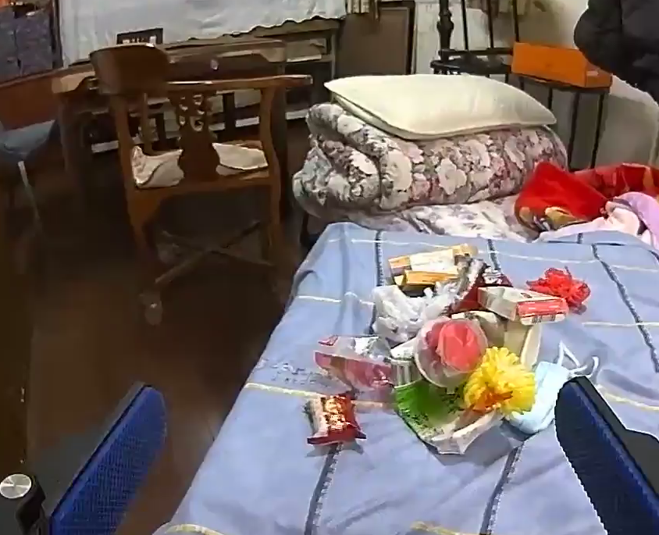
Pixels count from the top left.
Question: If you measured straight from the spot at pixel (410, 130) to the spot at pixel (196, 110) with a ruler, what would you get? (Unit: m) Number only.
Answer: 0.553

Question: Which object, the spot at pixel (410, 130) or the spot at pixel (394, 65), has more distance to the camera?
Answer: spot at pixel (394, 65)

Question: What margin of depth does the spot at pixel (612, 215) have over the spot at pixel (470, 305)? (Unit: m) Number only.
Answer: 0.361

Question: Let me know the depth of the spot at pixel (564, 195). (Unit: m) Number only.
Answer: 1.193

